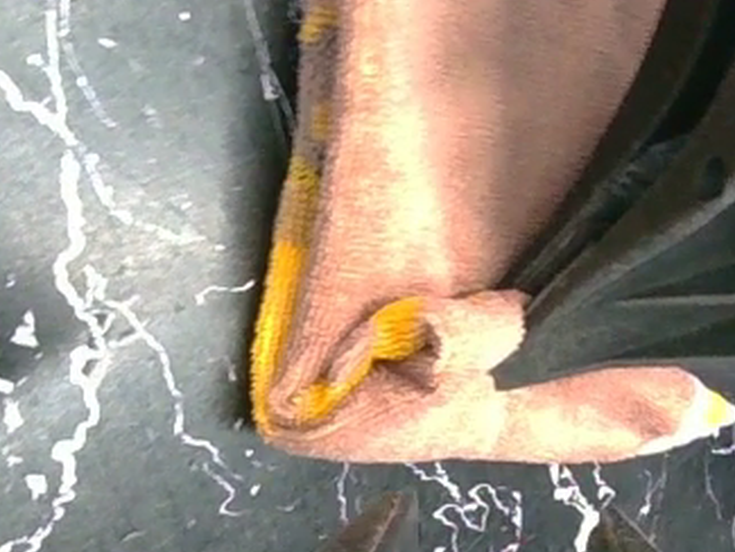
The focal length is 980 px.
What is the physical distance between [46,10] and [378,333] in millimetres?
86

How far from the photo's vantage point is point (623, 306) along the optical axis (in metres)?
0.22

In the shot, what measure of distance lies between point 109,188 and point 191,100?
0.02 meters

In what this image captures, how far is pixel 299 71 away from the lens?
8.31 inches

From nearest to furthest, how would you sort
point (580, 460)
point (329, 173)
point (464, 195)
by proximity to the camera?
point (329, 173)
point (464, 195)
point (580, 460)

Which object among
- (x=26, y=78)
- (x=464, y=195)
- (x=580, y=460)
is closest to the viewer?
(x=26, y=78)

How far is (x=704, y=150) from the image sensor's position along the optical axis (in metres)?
0.19

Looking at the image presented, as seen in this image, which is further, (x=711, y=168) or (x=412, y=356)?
(x=412, y=356)

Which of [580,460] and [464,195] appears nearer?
[464,195]

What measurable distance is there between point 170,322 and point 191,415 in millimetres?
21

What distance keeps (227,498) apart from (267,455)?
0.01 m

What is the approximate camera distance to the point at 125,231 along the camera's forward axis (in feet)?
0.64

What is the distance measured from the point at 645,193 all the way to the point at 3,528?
0.481 ft

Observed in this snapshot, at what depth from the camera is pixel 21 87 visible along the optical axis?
0.586ft

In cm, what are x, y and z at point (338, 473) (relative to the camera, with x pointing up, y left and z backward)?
(-4.8, 0.7, -23.5)

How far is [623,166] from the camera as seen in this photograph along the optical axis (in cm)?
21.3

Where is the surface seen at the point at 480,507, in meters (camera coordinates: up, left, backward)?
(-0.065, -0.032, -0.269)

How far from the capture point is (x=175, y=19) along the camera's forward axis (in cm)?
19.3

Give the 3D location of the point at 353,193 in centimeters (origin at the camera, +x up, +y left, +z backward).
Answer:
(1.6, 0.2, -20.2)

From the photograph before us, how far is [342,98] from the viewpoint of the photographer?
0.20 metres

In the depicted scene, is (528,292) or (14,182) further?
(528,292)

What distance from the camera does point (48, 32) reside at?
0.18 metres
